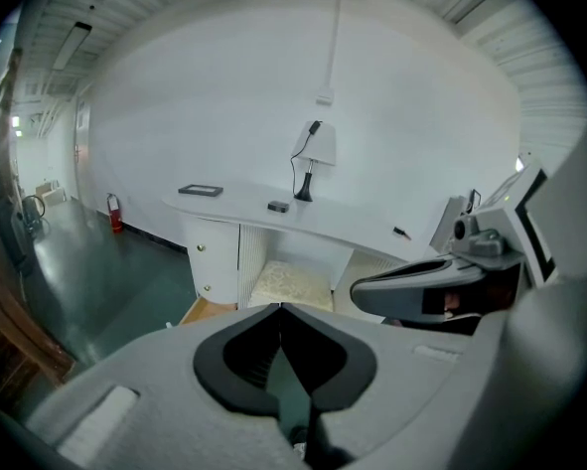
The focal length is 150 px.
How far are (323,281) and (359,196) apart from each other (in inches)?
21.30

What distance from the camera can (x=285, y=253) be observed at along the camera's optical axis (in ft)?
3.46

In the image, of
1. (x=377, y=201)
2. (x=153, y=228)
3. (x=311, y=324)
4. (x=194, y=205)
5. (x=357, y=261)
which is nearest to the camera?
(x=311, y=324)

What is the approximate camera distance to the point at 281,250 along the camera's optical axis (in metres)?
1.05

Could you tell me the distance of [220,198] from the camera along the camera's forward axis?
1.662 feet

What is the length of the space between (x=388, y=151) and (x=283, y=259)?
97.9 centimetres

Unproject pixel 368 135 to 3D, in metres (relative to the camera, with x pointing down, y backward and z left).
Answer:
(-0.559, -0.712, -0.435)

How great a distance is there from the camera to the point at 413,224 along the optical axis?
0.88 metres

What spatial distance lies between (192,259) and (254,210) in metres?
0.38

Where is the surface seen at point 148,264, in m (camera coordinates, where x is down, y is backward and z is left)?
(0.272, -0.977, 1.258)

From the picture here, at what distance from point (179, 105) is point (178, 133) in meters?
0.21

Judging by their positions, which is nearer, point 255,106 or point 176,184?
point 255,106

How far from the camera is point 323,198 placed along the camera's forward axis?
2.906ft

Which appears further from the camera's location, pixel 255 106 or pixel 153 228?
pixel 153 228

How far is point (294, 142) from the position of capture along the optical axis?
77.3cm

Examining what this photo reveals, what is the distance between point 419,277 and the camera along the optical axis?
3.46 inches

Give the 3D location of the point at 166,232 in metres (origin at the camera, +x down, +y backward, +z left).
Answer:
(-0.021, -1.142, 1.188)

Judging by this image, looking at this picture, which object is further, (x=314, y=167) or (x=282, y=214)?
(x=314, y=167)

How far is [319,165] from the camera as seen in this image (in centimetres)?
81.2

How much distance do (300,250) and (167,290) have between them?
103.3 cm

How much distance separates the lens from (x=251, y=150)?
0.81 meters

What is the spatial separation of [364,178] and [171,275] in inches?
61.45

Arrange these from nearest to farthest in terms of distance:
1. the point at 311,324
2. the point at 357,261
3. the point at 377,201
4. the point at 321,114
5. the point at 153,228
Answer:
the point at 311,324 < the point at 357,261 < the point at 321,114 < the point at 377,201 < the point at 153,228
